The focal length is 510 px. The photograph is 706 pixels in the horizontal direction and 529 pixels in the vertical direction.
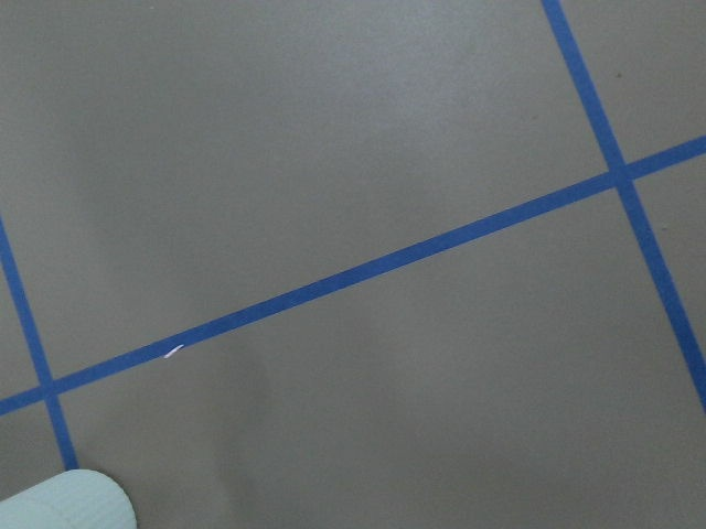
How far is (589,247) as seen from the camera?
1.005 feet

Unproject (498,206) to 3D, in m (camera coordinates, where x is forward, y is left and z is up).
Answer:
(0.314, -0.088, 0.035)

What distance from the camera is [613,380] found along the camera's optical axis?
302mm

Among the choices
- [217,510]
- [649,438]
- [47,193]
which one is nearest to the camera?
[649,438]

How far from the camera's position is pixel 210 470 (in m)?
0.33

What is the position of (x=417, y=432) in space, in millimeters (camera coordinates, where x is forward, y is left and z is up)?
(316, -39, -105)

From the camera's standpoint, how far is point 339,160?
327mm

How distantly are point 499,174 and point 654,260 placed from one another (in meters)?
0.10

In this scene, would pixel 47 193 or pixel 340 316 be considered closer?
pixel 340 316

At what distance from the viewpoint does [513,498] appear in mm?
308

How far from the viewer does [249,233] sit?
0.33 metres

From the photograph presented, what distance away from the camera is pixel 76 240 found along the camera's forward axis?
0.35 metres

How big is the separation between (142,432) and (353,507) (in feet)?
0.48

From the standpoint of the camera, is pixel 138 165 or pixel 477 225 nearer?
pixel 477 225

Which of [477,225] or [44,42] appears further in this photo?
[44,42]

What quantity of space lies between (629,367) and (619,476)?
65mm

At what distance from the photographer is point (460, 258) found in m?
0.32

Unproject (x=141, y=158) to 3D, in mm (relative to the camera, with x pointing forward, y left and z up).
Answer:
(345, 144, 71)

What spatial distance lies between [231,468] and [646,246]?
0.961 feet

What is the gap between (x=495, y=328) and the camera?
31.2 centimetres

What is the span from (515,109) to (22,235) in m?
0.34

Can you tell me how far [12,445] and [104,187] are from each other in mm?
189

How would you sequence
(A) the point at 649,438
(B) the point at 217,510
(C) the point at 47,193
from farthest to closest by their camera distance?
(C) the point at 47,193 > (B) the point at 217,510 > (A) the point at 649,438
